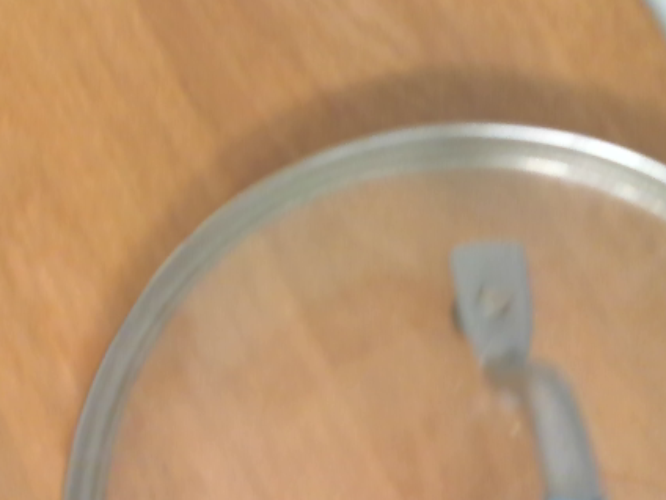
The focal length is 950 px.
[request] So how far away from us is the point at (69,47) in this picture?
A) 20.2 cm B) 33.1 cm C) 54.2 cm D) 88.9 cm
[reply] A) 20.2 cm
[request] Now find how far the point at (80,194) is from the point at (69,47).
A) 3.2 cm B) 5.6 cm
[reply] A) 3.2 cm
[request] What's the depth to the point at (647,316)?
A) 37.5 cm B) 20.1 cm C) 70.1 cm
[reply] B) 20.1 cm
